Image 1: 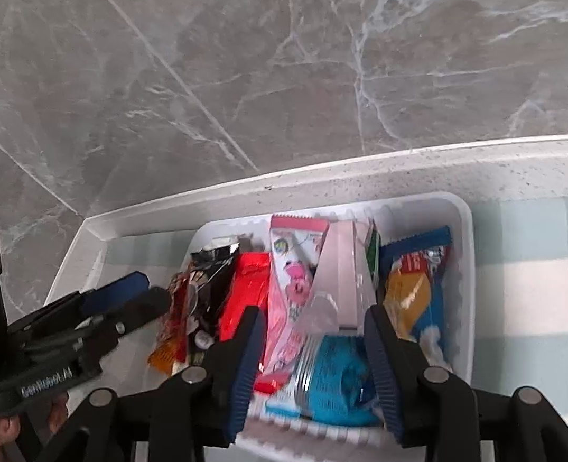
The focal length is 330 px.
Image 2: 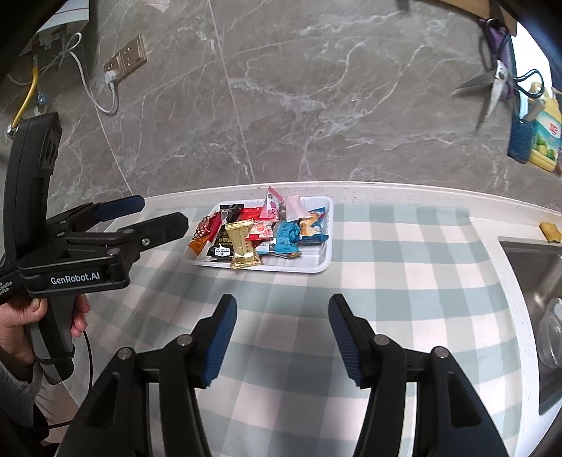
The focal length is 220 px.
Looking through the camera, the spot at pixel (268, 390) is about 0.21 m away.
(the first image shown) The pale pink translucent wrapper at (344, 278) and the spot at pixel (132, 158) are 0.27 m apart.
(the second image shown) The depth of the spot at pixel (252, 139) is 0.41 m.
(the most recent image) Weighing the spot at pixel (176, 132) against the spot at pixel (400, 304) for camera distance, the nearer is the spot at pixel (400, 304).
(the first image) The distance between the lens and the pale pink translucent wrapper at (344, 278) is 0.20 m.
